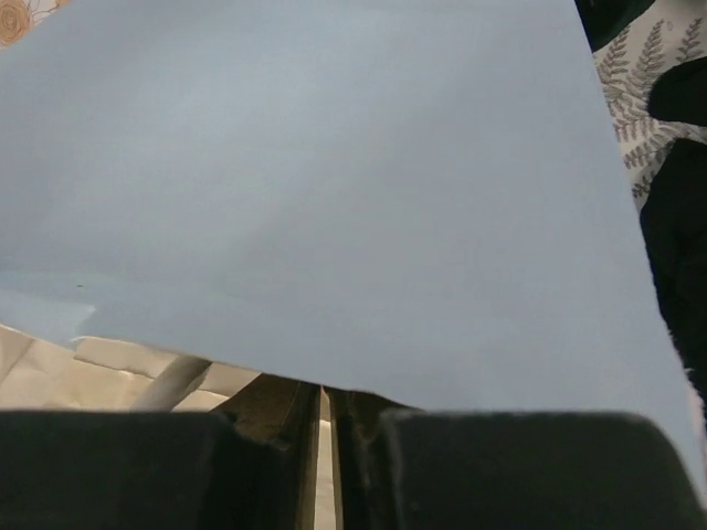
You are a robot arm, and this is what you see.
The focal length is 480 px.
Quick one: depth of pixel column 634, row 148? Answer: 0.308 metres
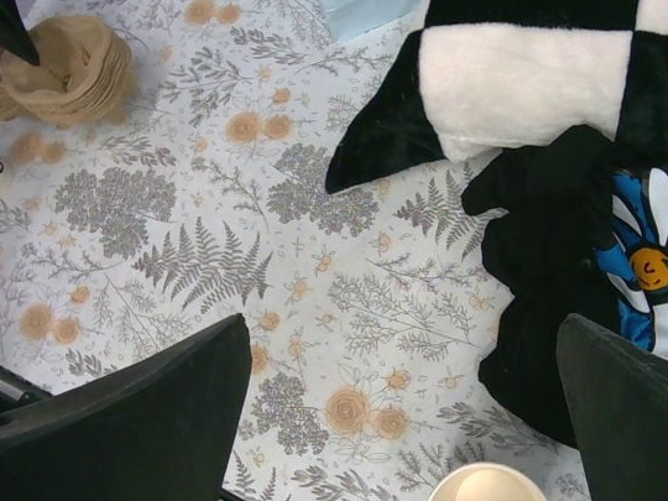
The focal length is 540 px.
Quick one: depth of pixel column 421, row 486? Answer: 0.449 metres
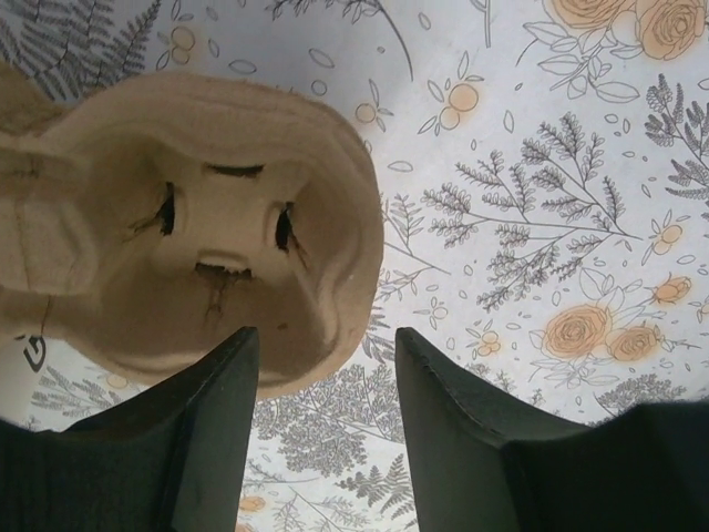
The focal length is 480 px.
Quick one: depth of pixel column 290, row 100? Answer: 0.132 metres
